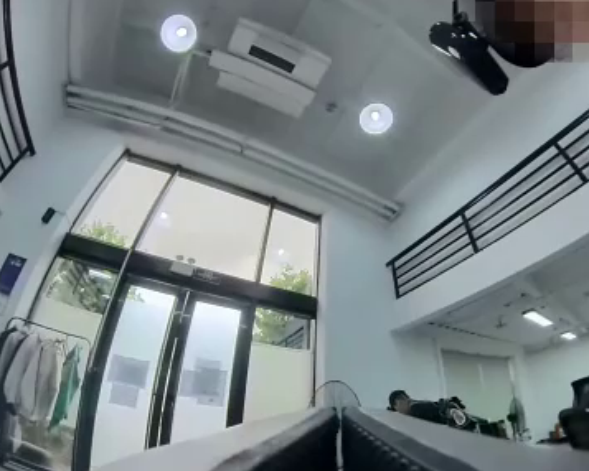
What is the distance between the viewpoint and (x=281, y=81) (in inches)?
148.13

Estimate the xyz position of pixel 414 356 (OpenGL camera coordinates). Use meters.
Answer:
(1.992, -2.001, -3.493)

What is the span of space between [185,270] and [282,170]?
7.913ft

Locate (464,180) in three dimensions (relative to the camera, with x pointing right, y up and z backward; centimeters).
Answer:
(267.1, 99.2, -345.9)

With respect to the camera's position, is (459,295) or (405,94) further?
(405,94)

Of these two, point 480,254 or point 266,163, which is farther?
point 266,163

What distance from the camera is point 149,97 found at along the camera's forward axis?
4459mm

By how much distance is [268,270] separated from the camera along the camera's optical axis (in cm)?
385.9

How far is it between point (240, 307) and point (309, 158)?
3.31 metres

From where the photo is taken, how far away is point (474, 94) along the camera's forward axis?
3.57m

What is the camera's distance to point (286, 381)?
2.92 m

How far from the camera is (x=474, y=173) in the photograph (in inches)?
130.02

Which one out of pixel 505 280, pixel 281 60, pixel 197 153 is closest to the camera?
pixel 505 280

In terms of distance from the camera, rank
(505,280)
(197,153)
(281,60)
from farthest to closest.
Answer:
(197,153)
(281,60)
(505,280)

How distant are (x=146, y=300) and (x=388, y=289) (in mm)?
3786

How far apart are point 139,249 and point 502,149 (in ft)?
17.75

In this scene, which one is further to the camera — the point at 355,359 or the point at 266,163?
the point at 266,163

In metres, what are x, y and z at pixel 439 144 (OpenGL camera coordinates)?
(2.593, 1.793, -4.086)

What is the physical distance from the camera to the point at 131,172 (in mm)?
4003

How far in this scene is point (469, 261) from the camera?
2.74m

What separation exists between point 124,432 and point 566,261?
18.686 feet

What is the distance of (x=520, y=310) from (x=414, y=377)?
228.8 cm

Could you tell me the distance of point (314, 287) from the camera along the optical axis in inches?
156.38
